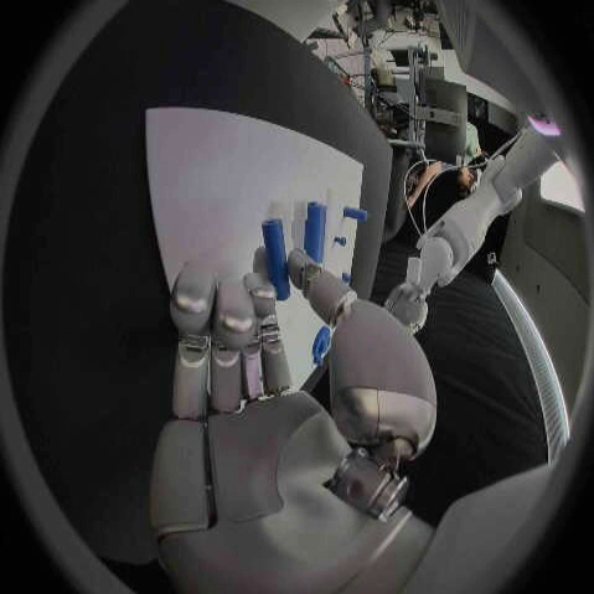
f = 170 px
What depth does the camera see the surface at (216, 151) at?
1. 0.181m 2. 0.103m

2. 0.103m

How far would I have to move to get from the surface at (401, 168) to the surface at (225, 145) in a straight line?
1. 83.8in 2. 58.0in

2. 58.0in

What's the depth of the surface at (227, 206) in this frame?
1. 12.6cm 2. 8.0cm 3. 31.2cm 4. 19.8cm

1. 12.6cm

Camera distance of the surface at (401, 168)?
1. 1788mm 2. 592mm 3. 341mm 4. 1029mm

4. 1029mm

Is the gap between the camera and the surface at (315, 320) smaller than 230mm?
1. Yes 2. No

2. No

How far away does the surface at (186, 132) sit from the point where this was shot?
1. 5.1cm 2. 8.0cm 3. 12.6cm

2. 8.0cm

